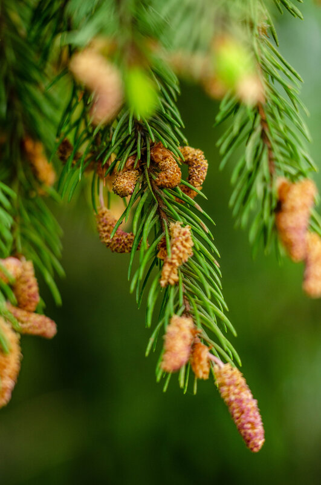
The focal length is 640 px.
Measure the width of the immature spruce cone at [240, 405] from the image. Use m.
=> Approx. 0.008 m.
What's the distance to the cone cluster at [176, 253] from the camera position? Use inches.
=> Approx. 7.2 in.
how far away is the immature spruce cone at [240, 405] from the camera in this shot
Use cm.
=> Approx. 17.7 cm.
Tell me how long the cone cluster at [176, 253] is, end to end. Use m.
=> Approx. 0.018 m.
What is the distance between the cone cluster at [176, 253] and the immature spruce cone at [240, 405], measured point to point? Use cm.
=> Approx. 4.6 cm.
